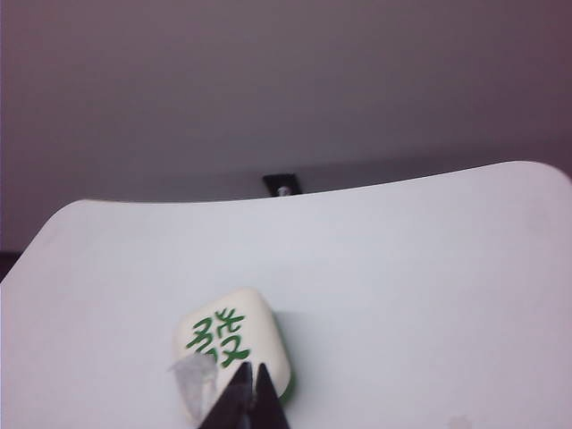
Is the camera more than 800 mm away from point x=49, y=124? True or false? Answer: True.
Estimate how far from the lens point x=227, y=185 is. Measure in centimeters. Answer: Point x=227, y=185 sits about 105.4 cm away.
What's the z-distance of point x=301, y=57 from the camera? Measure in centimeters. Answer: Point x=301, y=57 sits about 70.6 cm away.
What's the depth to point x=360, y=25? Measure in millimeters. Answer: Roughly 638 mm from the viewpoint.
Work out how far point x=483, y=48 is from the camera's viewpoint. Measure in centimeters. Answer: Looks like 62.4 cm.
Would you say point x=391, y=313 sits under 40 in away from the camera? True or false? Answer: True.
